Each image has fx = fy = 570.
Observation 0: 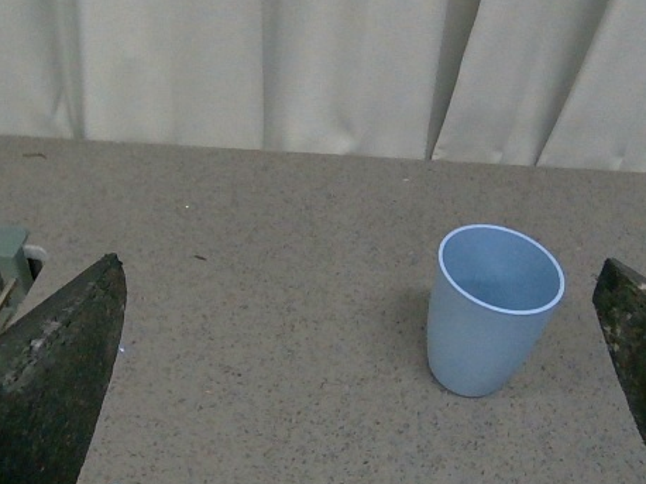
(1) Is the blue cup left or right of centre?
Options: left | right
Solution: right
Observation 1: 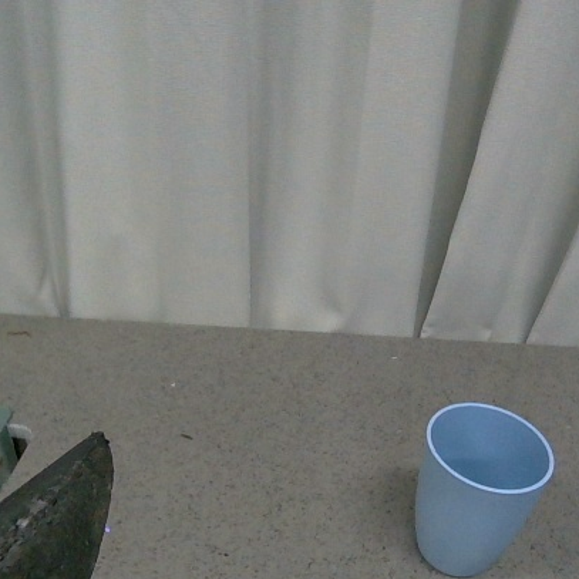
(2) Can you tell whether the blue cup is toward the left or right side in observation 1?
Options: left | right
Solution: right
